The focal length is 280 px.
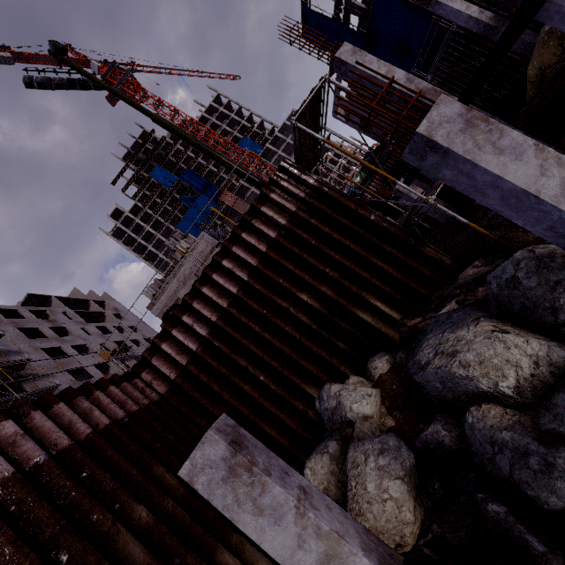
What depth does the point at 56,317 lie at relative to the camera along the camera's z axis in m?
40.1

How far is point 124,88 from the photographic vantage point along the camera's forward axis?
220ft

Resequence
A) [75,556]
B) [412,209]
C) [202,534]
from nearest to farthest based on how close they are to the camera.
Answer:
[75,556]
[202,534]
[412,209]

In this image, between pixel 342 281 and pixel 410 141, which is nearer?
pixel 410 141

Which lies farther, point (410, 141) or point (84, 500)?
point (84, 500)

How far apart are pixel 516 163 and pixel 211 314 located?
23.8ft

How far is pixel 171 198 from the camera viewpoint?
3137 inches

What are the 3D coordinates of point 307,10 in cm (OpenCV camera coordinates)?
(265, -2870, 2977)

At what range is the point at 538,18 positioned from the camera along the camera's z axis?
9.48 m

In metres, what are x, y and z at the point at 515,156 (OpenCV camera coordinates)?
(2.78, -1.50, 3.38)

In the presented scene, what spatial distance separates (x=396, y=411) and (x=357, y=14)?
38528 mm

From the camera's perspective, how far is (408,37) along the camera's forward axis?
26219mm

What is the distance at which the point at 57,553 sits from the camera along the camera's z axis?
3586mm

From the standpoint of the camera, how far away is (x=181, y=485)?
18.4 ft

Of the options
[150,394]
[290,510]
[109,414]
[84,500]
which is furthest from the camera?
[150,394]

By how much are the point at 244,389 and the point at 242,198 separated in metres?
74.8

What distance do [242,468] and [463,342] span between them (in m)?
3.56

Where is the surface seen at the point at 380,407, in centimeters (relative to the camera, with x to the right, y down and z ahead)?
(194, 249, 563)

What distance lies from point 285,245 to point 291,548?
21.6 ft

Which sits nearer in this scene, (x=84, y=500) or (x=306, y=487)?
(x=306, y=487)

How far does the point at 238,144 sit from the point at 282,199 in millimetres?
78416

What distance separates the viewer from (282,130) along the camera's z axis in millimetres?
77000

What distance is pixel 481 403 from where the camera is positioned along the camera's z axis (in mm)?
3885
